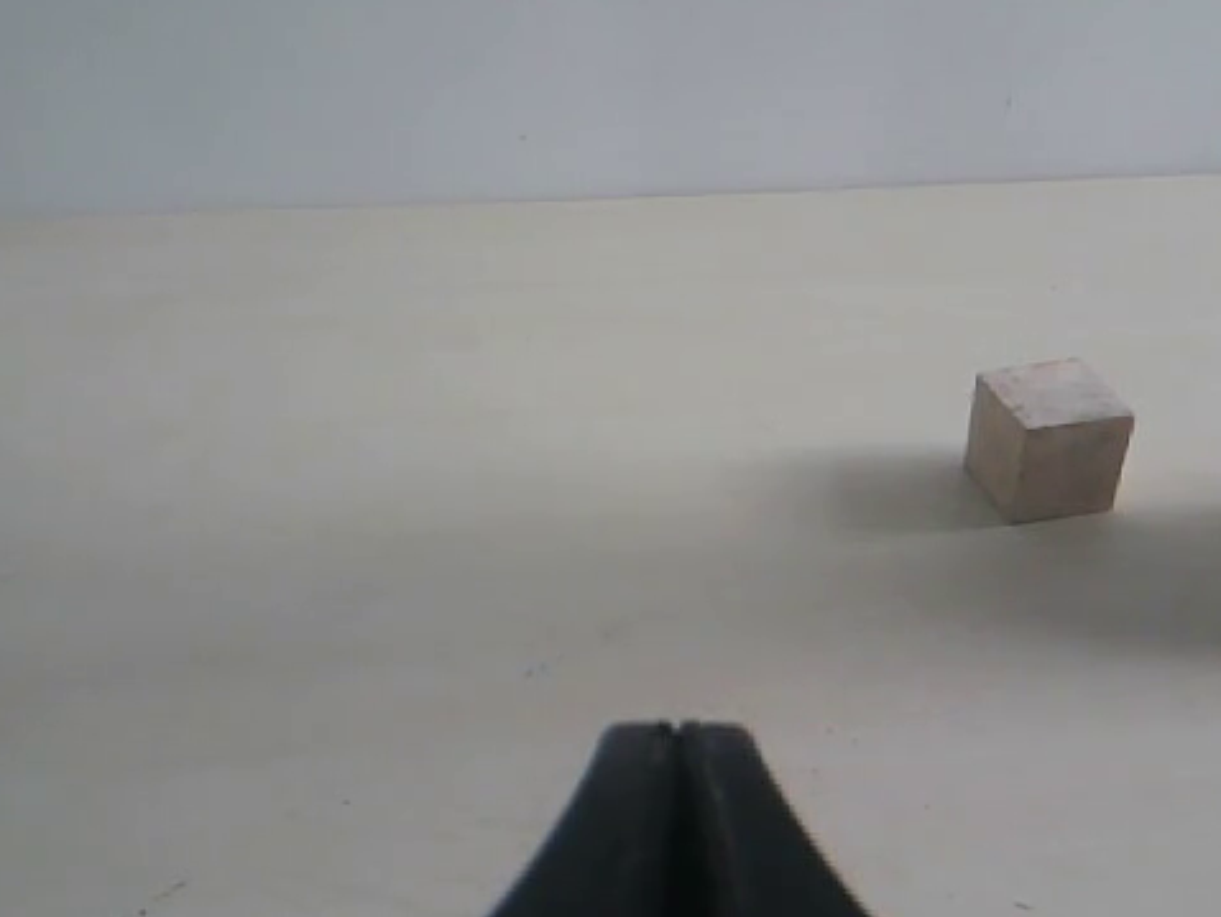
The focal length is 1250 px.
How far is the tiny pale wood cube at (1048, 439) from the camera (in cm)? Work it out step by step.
Actual size: about 5.7 cm
Edge pixels: (967, 451), (1134, 428)
Apparent size = sqrt((1134 - 967)^2 + (451 - 428)^2) = 169 px
Distance = focal length * actual size / apparent size = 1250 * 5.7 / 169 = 42.2 cm
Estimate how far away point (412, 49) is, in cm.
61.4
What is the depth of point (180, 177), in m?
0.645
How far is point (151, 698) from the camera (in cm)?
37.3
